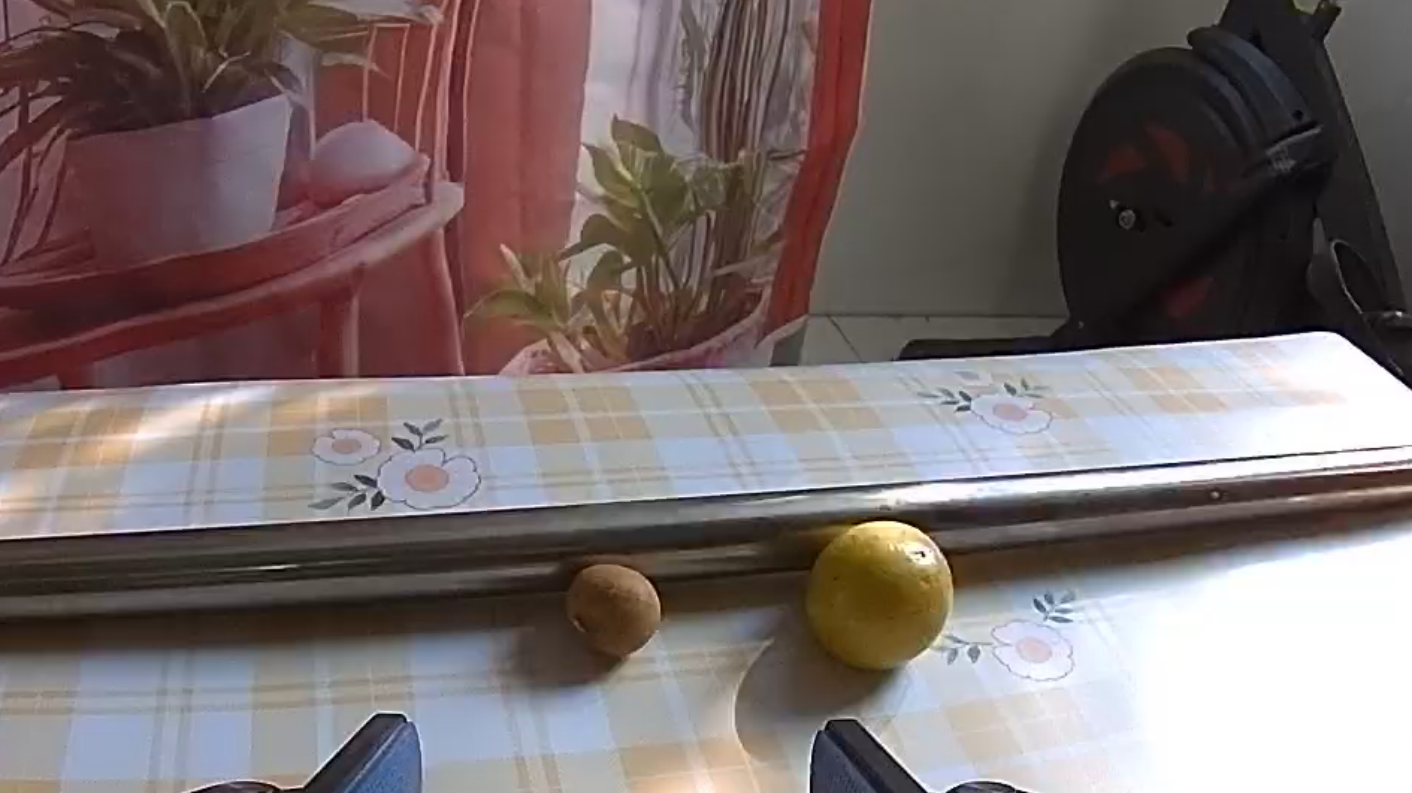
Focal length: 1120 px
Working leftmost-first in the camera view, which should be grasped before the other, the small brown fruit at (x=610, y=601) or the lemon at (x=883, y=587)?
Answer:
The small brown fruit
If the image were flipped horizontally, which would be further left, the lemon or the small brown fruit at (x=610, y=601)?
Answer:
The lemon
